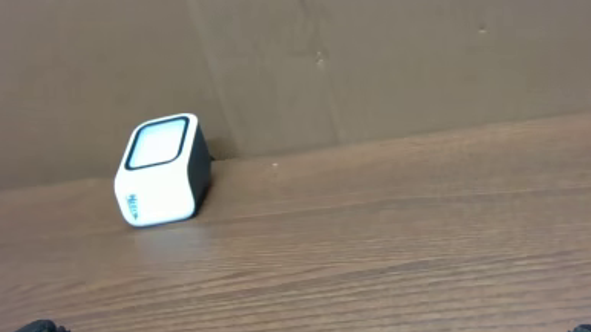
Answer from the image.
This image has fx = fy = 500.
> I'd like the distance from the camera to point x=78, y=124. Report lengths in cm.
approx. 77.4 cm
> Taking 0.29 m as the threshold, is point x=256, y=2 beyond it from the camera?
yep
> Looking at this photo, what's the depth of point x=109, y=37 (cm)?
approx. 68.4 cm
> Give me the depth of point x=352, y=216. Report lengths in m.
approx. 0.489 m
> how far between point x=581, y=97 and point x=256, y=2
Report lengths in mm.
approx. 400 mm
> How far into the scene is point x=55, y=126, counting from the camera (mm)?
approx. 790 mm
